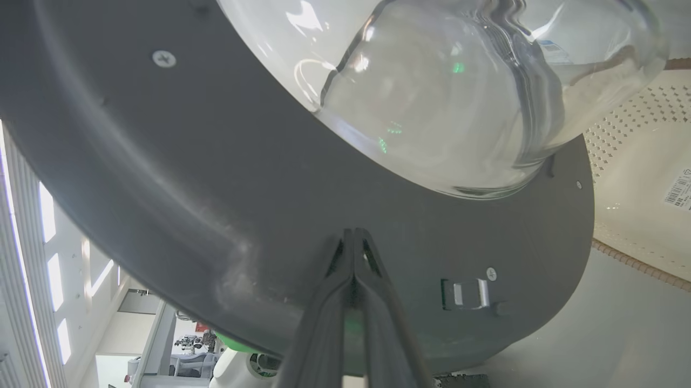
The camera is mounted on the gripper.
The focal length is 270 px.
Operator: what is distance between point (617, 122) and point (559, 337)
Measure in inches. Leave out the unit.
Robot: 14.0
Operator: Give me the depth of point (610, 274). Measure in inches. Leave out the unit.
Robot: 15.2
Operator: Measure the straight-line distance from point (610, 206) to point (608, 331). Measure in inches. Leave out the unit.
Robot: 7.4
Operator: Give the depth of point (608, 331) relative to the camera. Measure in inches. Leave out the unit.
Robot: 14.7
